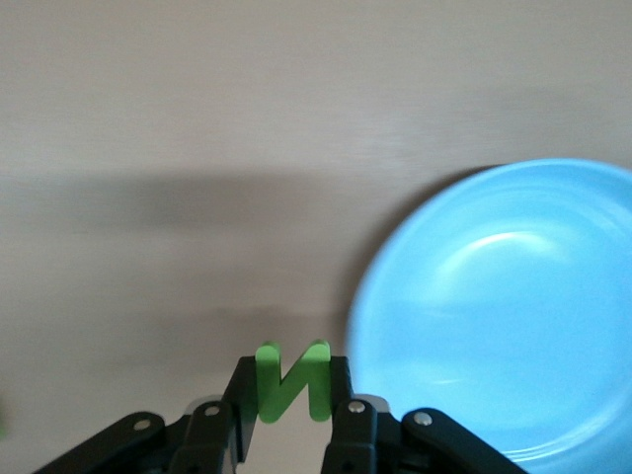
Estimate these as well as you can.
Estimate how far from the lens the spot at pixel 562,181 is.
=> It's 19.2cm away.
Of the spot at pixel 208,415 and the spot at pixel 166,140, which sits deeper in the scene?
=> The spot at pixel 166,140 is further away.
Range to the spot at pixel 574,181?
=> Looks like 19.1cm.
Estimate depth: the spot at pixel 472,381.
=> That's 21.8cm.
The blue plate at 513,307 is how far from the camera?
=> The camera is 21.1cm from the blue plate at 513,307.
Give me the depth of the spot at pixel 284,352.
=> Estimated at 21.8cm.
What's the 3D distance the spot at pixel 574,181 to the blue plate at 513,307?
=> Looks like 7.3cm.
